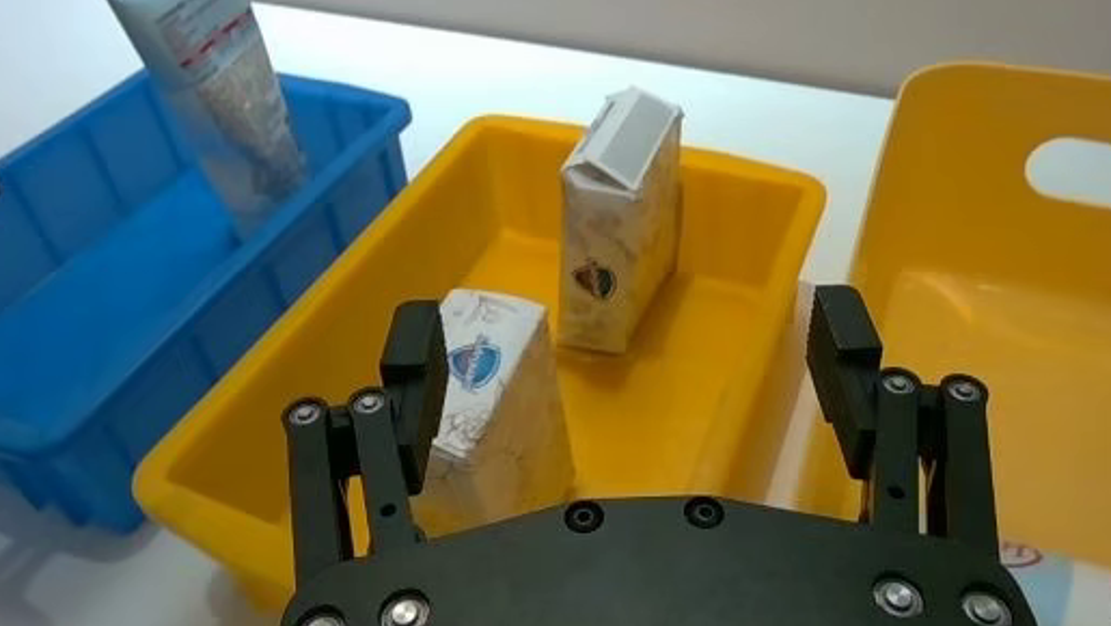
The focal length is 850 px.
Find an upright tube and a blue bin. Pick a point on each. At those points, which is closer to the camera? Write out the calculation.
Upright tube: at (203, 46), depth ≈ 35.1 cm
Blue bin: at (33, 303), depth ≈ 44.1 cm
Compare the depths: 35.1 < 44.1
Closer to the camera: upright tube
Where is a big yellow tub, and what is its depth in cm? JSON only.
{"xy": [945, 216], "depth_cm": 39.9}
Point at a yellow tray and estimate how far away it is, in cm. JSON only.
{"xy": [743, 249], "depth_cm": 40.4}
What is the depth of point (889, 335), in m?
0.394
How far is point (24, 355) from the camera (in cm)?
41.5
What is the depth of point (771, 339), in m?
0.306
